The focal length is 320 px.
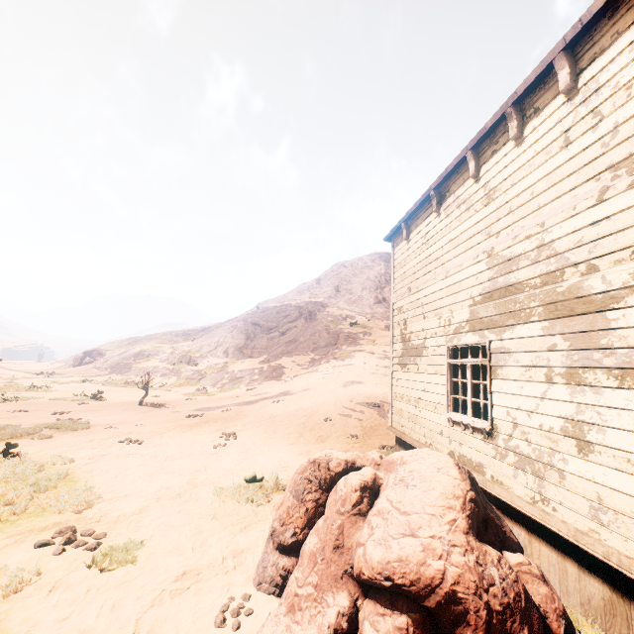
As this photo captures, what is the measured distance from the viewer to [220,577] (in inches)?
163

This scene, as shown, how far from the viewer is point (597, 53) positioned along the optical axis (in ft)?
12.8

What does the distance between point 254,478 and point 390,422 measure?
4401mm

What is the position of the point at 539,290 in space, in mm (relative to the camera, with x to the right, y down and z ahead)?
(3173, -375, 4523)

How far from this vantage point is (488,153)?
5.88 meters

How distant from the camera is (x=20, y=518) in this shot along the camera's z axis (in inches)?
211

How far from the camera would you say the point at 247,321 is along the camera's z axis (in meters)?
40.4

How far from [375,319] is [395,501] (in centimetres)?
3612

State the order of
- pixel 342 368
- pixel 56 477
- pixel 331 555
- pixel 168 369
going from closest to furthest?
pixel 331 555 → pixel 56 477 → pixel 342 368 → pixel 168 369

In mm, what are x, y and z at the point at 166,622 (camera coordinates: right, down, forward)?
(-1622, 3303, 3426)

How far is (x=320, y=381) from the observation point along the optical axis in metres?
19.9

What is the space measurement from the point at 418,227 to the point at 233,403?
44.2 ft

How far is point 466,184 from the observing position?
6559 mm

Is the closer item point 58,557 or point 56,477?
point 58,557

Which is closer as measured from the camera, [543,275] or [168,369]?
[543,275]

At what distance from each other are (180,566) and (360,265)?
5215 centimetres

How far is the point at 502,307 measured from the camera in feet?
17.2

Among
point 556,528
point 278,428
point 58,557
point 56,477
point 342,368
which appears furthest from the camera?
point 342,368

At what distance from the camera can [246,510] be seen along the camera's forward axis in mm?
6031

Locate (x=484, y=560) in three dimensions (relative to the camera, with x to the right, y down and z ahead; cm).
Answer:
(154, 224, 291)

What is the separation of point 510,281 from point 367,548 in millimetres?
4342

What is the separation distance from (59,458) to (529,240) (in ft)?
37.6

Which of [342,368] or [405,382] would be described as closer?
[405,382]
